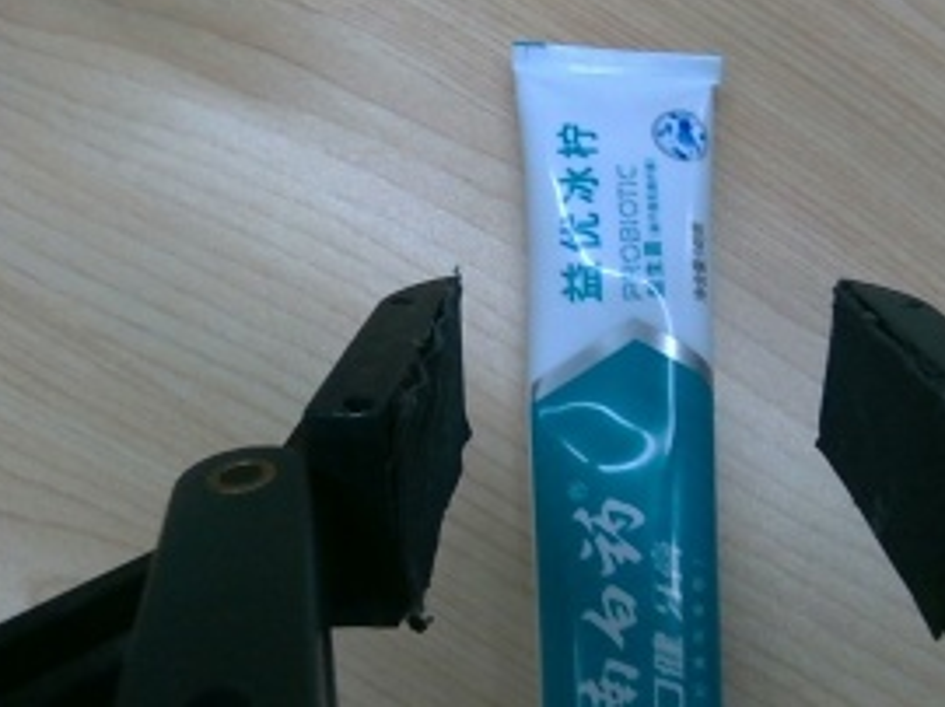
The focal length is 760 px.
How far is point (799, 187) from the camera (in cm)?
17.4
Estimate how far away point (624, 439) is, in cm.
14.1
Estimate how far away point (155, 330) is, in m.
0.159
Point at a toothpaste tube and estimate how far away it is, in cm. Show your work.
Position in the image: (614, 103)
Edges: (533, 374), (708, 374)
Size in pixels = 708 - 533 = 175 px
Physical size: about 3.4 cm
Distance = focal length * physical size / size in pixels = 760 * 3.4 / 175 = 14.8 cm
